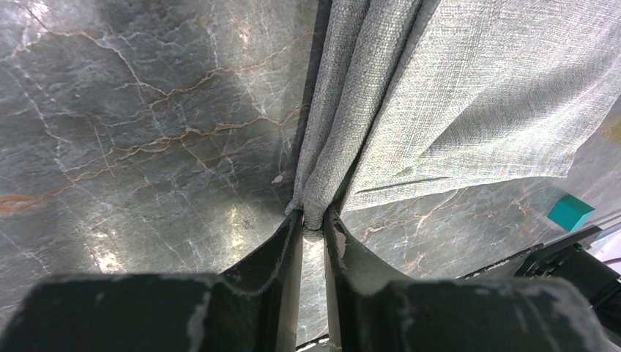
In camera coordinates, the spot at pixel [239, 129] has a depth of 114 millimeters.
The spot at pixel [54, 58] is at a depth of 79 millimeters.
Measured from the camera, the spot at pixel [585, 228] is 474 millimeters away.
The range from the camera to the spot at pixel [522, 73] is 168 millimeters.
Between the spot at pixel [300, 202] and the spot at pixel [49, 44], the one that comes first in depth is the spot at pixel [49, 44].
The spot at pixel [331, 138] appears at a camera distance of 131 millimeters.
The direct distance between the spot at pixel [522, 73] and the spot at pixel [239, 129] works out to 153 millimeters.
